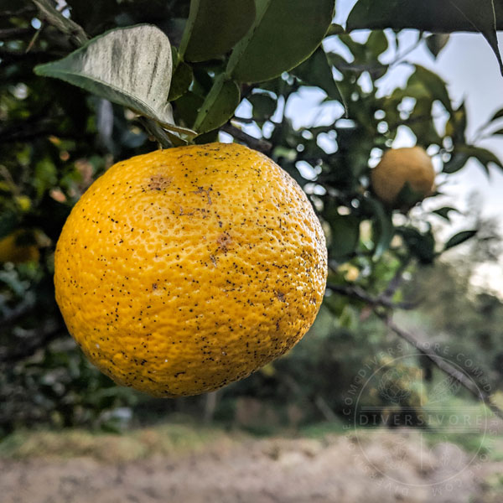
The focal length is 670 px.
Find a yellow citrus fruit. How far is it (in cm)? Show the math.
Position in the image: (190, 269)
Edge pixels: (62, 312), (318, 224)
Size in pixels = sqrt((318 - 62)^2 + (312 - 224)^2) = 271 px
True size ≈ 7.8 cm
Distance from the camera = focal length * true size / size in pixels = 670 * 7.8 / 271 = 19.3 cm
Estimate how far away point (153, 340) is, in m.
0.19
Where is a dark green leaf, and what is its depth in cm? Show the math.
Position in the image: (124, 71)
Edge pixels: (37, 66), (169, 85)
Size in pixels = sqrt((169 - 37)^2 + (85 - 66)^2) = 133 px
True size ≈ 3.4 cm
Distance from the camera = focal length * true size / size in pixels = 670 * 3.4 / 133 = 17.1 cm
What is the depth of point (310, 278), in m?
0.20
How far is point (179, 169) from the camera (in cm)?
19.4
